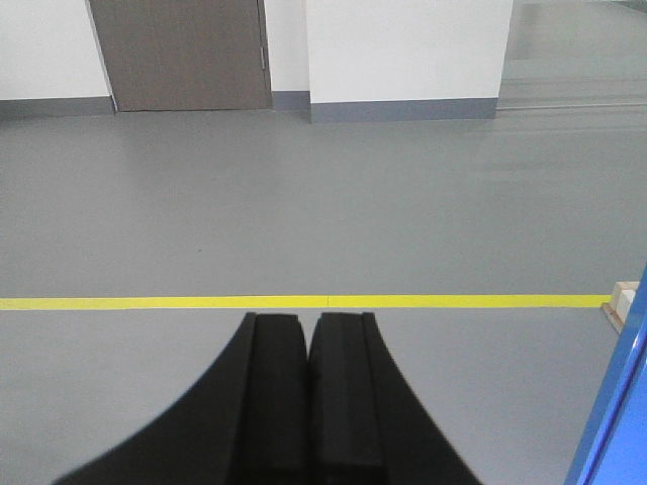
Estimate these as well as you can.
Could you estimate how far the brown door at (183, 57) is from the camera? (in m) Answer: 2.73
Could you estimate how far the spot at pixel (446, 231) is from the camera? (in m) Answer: 1.72
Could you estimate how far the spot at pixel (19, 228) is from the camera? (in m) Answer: 1.87
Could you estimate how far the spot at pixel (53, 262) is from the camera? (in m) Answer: 1.68
